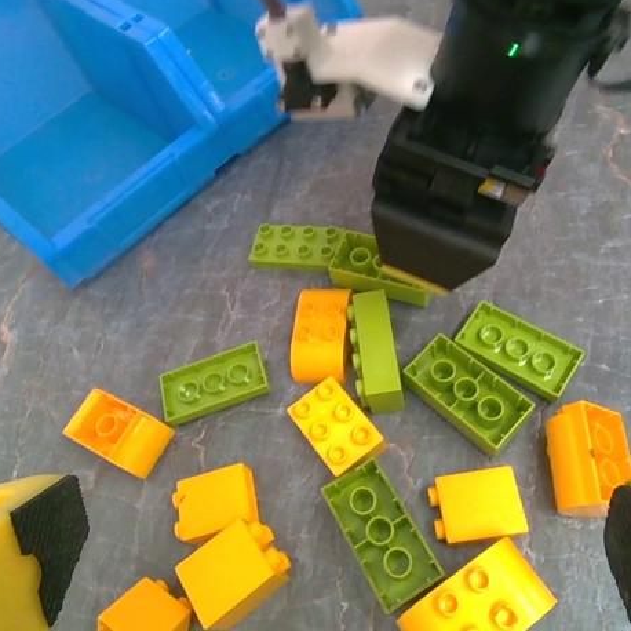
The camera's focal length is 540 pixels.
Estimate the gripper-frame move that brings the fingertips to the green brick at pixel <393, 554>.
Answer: 23 millimetres to the right / 148 millimetres down / 110 millimetres forward.
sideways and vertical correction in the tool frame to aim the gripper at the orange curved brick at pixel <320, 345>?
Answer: 15 millimetres to the left / 90 millimetres down.
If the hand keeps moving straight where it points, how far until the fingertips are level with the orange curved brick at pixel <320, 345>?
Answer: 206 millimetres.
